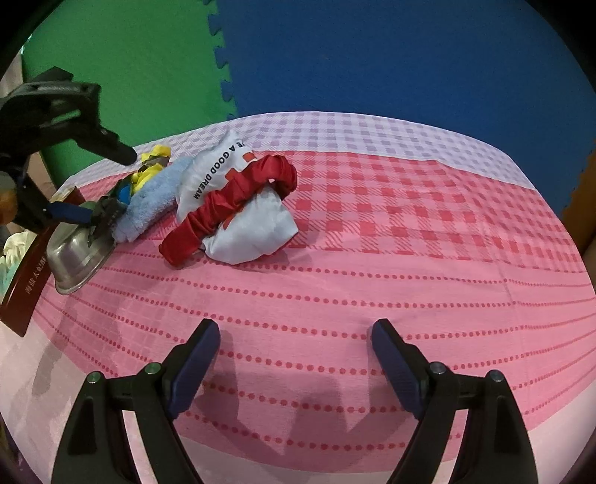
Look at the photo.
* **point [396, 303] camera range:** 5 inches.
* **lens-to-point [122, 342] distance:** 5 inches.
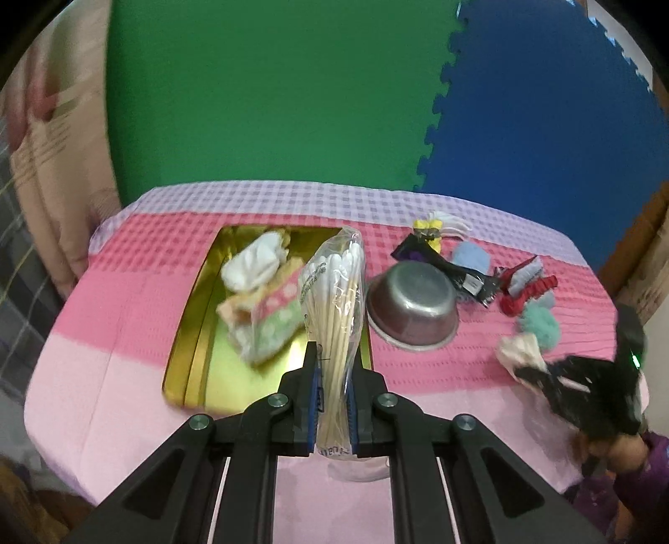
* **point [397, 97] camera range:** 15 inches.
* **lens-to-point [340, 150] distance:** 19 inches.
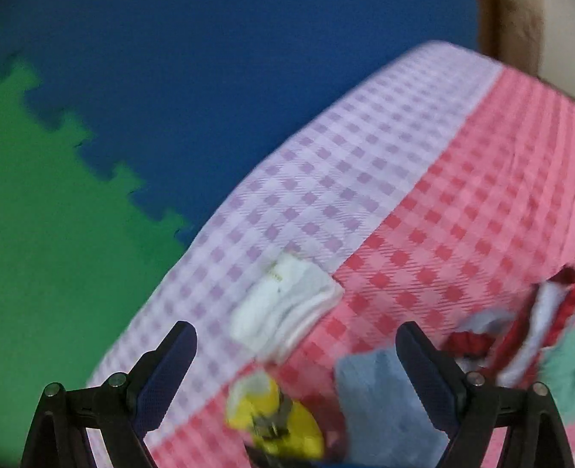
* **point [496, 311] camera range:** 6 inches.
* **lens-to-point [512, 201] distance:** 7 inches.
